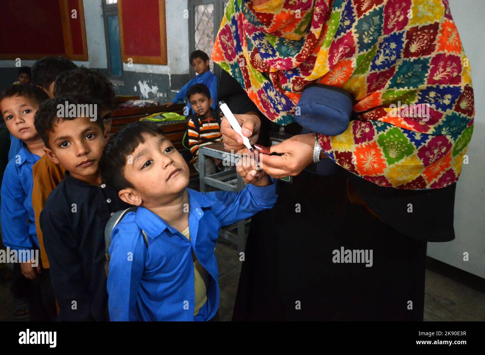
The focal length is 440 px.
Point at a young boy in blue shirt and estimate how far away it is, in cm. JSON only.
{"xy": [168, 228], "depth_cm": 100.8}
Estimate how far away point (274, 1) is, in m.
0.741
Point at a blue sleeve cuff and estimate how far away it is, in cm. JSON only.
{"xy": [265, 193], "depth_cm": 103.6}
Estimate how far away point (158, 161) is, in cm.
101.6
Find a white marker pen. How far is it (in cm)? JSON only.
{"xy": [234, 123], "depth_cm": 92.2}
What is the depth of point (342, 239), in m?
0.983
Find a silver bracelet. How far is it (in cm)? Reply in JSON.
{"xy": [316, 150], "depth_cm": 84.6}
